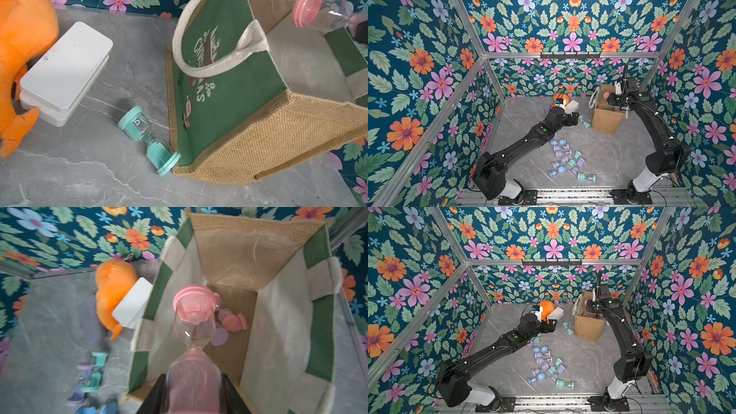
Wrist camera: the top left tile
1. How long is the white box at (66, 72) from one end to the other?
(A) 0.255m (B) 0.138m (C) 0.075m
(B) 0.138m
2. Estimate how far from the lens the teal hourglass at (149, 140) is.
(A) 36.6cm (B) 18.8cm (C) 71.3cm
(A) 36.6cm
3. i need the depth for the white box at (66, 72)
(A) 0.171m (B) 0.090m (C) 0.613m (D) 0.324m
(D) 0.324m
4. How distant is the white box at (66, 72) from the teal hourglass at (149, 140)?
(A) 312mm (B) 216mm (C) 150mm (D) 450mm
(C) 150mm
